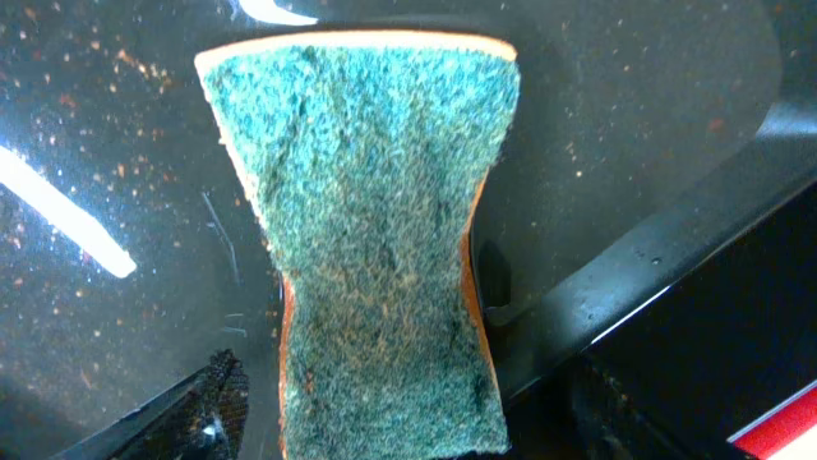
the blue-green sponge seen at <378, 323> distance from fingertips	1.5 cm
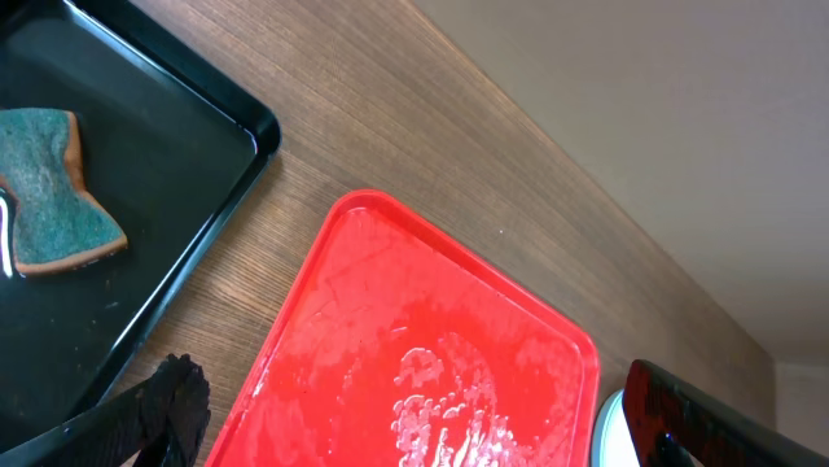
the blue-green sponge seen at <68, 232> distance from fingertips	25.0 cm
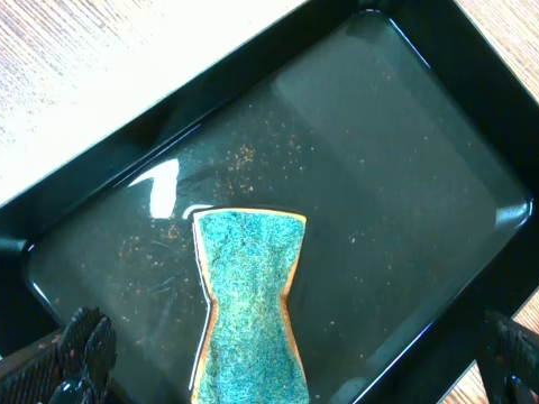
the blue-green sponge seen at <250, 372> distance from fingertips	7.9 cm
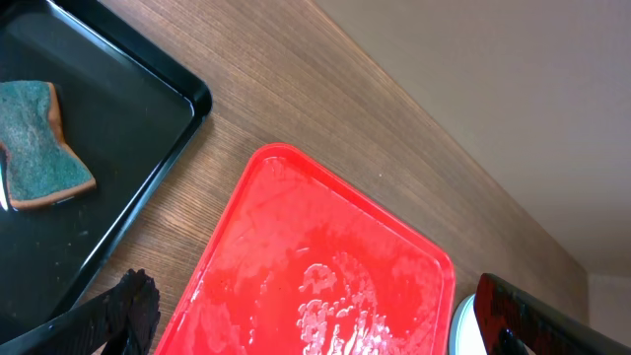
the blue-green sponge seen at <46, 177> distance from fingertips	25.1 cm
